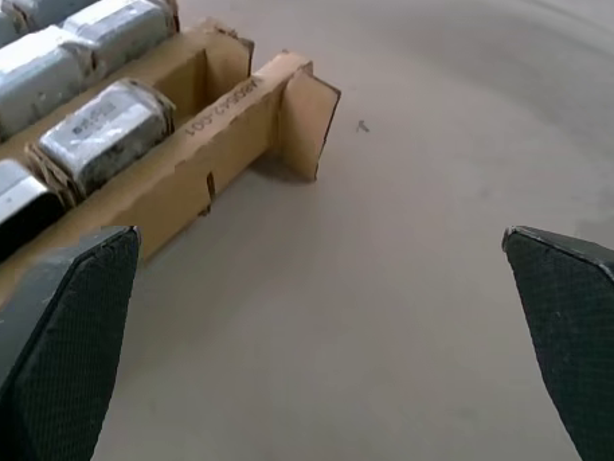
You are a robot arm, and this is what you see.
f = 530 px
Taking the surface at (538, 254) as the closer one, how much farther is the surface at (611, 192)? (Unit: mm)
151 millimetres, approximately.

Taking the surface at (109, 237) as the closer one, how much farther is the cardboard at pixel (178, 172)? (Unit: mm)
96 millimetres, approximately.

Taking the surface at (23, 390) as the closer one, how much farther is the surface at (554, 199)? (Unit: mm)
183 millimetres, approximately.

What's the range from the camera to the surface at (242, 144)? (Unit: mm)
Estimated at 210 millimetres.

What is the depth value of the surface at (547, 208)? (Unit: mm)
Close to 237 millimetres.

